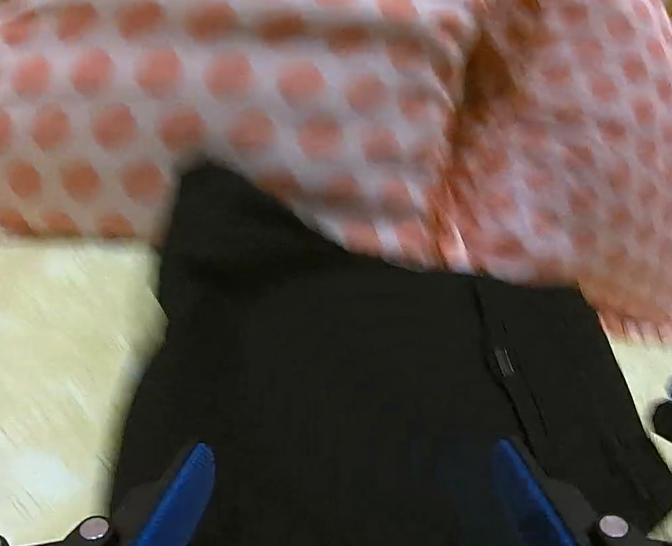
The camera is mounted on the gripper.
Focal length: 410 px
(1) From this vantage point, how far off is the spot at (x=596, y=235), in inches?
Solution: 13.0
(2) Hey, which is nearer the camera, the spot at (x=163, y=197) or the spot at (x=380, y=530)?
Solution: spot at (x=380, y=530)
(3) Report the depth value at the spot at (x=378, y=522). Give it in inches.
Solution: 5.7
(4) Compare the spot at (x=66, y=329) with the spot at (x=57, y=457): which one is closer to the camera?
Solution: spot at (x=57, y=457)
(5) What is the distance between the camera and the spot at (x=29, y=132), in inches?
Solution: 7.8
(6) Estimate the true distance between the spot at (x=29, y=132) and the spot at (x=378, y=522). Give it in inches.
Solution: 11.5
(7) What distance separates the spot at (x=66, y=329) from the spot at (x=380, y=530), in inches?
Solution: 7.5
